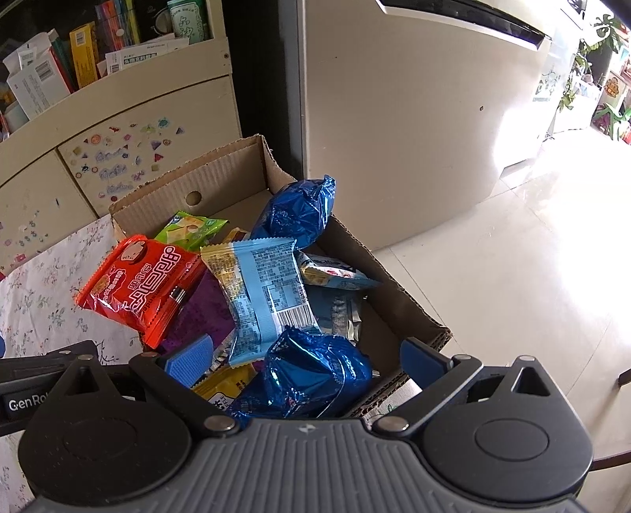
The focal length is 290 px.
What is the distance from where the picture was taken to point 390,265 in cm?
67.1

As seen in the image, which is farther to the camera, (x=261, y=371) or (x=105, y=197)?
(x=105, y=197)

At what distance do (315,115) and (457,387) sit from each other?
1.143ft

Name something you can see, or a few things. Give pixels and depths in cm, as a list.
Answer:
- tall white appliance (394,118): 37.7 cm
- open cardboard box (221,174): 31.5 cm
- light blue packet (264,292): 18.5 cm
- green packet (189,229): 27.6 cm
- red packet (138,288): 19.3 cm

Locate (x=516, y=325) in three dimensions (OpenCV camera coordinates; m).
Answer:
(0.546, 0.146, 0.614)

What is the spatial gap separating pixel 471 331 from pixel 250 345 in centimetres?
61.6

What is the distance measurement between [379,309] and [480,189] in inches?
25.80

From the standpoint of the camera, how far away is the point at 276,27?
0.313 metres

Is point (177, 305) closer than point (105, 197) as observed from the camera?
Yes

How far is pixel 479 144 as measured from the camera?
0.517 metres

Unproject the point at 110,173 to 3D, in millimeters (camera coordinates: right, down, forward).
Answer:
(-289, -143, 344)

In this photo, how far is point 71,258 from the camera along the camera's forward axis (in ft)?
1.120

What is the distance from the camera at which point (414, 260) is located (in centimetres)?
68.8

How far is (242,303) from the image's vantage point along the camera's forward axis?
0.582ft

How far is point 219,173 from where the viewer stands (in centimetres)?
31.3

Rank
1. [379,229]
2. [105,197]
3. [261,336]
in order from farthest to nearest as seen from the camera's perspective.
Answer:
1. [379,229]
2. [105,197]
3. [261,336]

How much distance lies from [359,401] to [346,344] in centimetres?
3.8

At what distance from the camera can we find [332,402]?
157mm
